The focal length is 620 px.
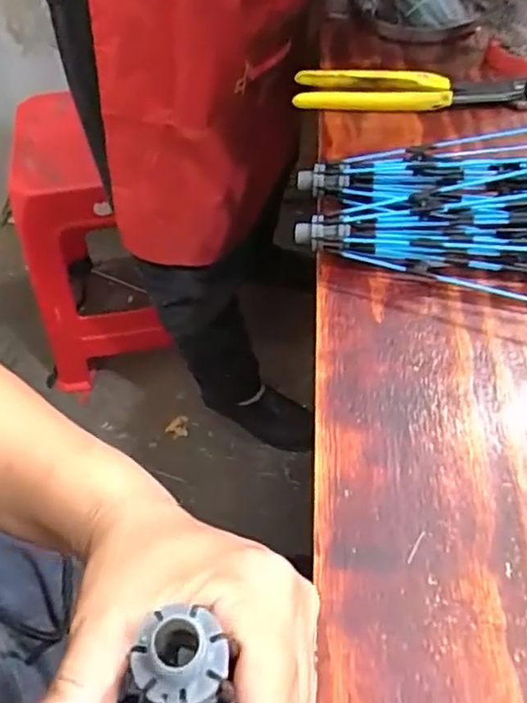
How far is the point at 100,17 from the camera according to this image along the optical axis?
589mm

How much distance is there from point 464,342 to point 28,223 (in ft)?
2.654

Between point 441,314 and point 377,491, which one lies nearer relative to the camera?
point 377,491

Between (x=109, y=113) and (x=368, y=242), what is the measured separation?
0.388 meters

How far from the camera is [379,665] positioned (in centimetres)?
29.4

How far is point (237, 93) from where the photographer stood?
26.82 inches

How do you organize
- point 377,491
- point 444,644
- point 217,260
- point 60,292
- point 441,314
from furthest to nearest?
point 60,292 → point 217,260 → point 441,314 → point 377,491 → point 444,644

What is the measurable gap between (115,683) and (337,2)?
0.776 metres

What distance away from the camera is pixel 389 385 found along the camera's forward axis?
1.270 ft

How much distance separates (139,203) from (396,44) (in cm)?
34.4

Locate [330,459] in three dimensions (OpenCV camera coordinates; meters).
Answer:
(0.038, 0.061, 0.355)

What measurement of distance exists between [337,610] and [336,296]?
206 mm

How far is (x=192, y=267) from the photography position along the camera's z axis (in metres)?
0.873

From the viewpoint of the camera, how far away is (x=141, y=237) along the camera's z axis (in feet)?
2.722

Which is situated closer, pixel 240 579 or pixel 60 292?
pixel 240 579

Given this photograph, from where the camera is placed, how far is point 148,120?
26.83 inches

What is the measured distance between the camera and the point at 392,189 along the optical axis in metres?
0.448

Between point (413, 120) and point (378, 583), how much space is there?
41.2 cm

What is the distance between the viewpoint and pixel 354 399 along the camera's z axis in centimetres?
38.2

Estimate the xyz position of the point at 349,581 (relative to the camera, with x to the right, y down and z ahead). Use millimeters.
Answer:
(43, 115, 316)

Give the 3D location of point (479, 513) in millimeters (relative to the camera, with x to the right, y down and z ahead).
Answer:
(114, 86, 338)

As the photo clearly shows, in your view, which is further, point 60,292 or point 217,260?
point 60,292

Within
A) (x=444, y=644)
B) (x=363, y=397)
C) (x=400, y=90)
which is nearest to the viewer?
(x=444, y=644)
